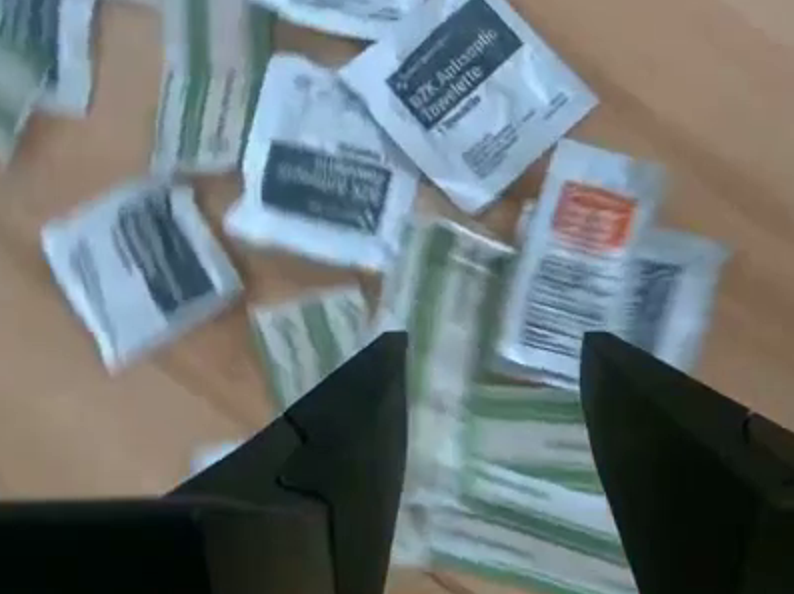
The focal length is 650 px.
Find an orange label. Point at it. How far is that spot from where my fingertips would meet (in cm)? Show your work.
Where the fingertips would meet: at (506, 354), depth ≈ 10.9 cm
Orange label: at (593, 213), depth ≈ 17.8 cm
Ahead = object depth - fingertip depth = 17.8 - 10.9 = 6.9 cm
Right of the fingertips ≈ 3.1 cm
Down from the fingertips ≈ -2.7 cm
Total distance = √(ahead² + right² + down²) = √(6.9² + 3.1² + (-2.7)²) = 8.0 cm
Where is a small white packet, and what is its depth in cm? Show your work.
Position in the image: (473, 93)
Edge pixels: (404, 20), (534, 161)
Size in pixels = √((534 - 404)² + (161 - 20)²) = 192 px
Physical size ≈ 5.5 cm
Depth = focal length · physical size / size in pixels = 650 · 5.5 / 192 = 18.6 cm
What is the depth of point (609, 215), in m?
0.178
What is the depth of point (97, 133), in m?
0.201
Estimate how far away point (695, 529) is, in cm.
6.8
